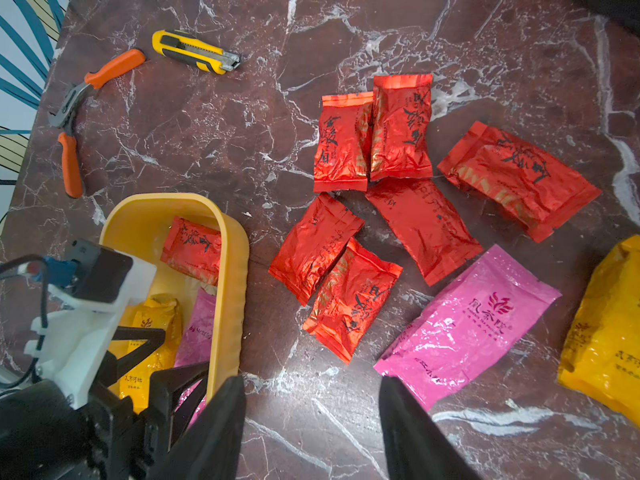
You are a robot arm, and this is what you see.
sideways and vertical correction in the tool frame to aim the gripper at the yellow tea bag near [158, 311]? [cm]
17.8 cm left and 12.4 cm down.

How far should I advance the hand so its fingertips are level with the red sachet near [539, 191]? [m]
Approximately 0.142 m.

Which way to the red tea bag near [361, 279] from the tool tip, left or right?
Right.

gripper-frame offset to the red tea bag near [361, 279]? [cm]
4.5 cm right, 5.5 cm down and 14.3 cm forward.

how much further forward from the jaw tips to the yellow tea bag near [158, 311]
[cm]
Approximately 17.9 cm.

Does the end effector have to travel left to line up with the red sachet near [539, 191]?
No.

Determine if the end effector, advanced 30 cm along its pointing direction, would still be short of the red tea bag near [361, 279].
No.

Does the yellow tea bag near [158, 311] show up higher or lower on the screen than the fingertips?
Higher.

